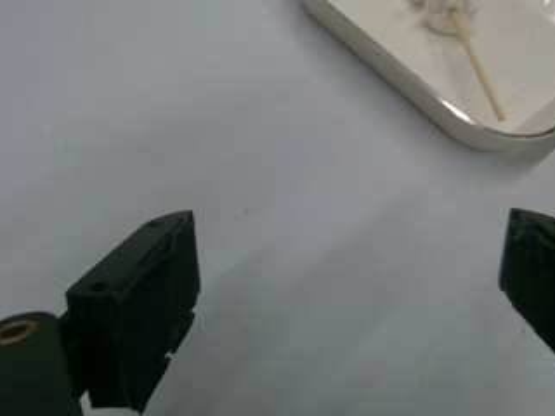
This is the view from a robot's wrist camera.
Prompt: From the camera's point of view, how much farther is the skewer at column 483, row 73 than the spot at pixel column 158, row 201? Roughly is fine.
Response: 3 cm

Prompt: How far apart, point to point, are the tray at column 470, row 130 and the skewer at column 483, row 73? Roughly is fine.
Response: 5 cm

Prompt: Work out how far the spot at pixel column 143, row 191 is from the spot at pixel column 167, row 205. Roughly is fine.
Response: 1 cm

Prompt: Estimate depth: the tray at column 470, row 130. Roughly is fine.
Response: 14 cm

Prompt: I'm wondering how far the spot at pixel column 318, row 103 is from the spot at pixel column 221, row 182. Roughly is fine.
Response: 6 cm

